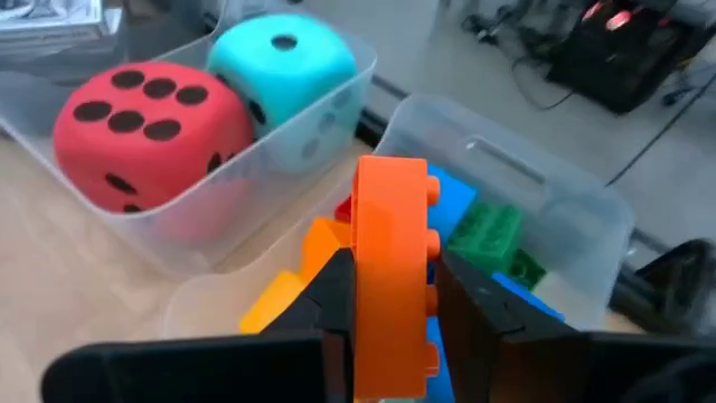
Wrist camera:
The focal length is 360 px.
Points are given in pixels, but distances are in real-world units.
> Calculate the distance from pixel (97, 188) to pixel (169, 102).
Between pixel (97, 188) and pixel (169, 102), the distance is 58 mm.
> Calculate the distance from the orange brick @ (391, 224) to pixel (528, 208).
Between the orange brick @ (391, 224) and pixel (528, 208), the distance is 155 mm.
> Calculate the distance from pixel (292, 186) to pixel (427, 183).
Between pixel (292, 186) and pixel (427, 183), the distance is 166 mm.
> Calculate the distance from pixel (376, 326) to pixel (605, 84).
Between pixel (376, 326) and pixel (605, 84), the distance is 2144 mm.
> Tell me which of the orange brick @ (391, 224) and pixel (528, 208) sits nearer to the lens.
Comparing the orange brick @ (391, 224) with pixel (528, 208), the nearer to the camera is the orange brick @ (391, 224).
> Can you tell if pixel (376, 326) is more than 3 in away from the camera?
Yes.
